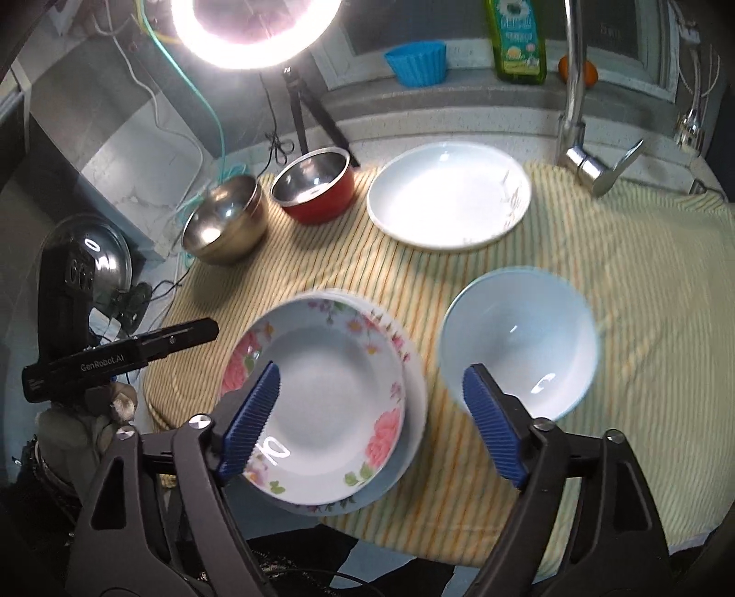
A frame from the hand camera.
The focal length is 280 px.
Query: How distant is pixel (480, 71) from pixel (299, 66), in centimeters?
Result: 35.3
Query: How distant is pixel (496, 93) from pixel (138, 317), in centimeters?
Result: 81.7
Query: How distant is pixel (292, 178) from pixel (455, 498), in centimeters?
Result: 40.6
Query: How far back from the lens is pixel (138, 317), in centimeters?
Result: 47.2
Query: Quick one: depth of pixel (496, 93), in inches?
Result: 13.3
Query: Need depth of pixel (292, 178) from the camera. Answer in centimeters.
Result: 36.0
